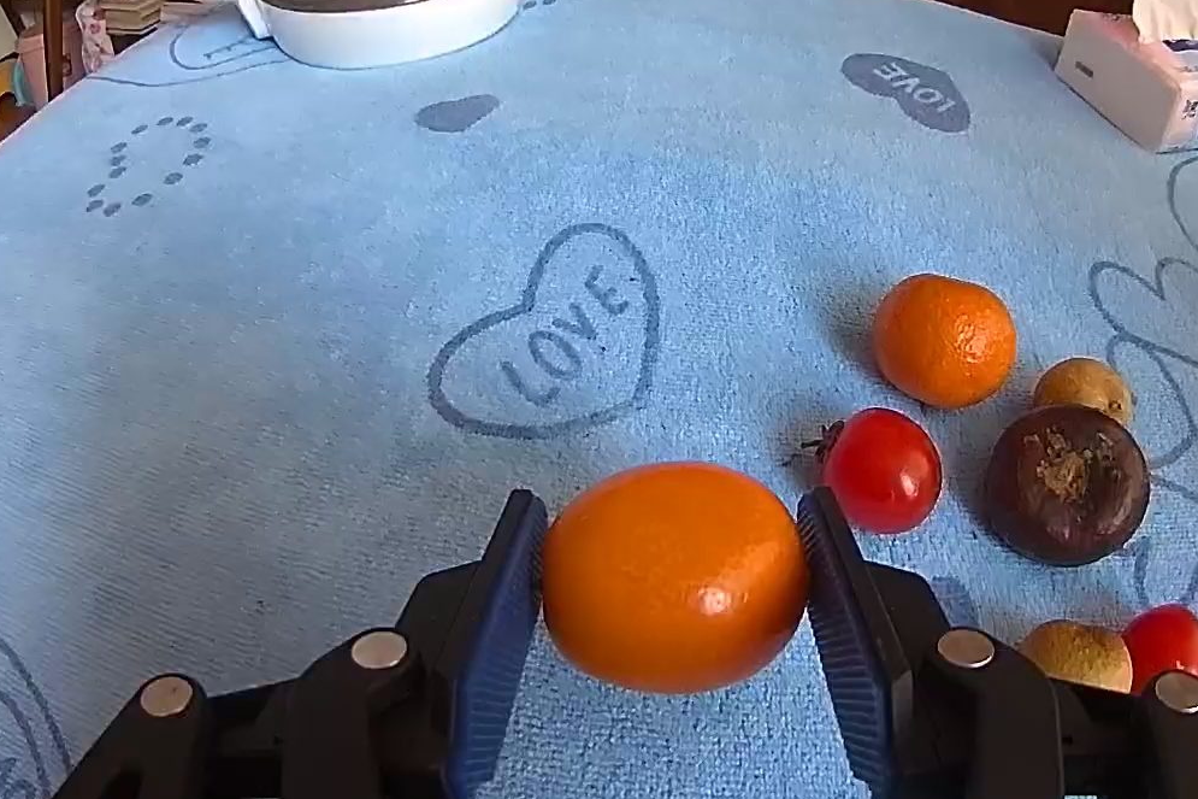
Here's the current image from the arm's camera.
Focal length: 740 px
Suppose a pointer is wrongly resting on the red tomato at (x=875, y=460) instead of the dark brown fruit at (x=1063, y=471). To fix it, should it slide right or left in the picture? right
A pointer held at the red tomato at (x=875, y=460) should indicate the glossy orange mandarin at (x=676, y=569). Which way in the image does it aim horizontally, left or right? left
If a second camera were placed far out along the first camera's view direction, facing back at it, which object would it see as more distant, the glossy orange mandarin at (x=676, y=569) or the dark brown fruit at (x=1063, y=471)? the glossy orange mandarin
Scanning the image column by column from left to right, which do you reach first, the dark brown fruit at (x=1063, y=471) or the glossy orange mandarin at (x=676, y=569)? the glossy orange mandarin
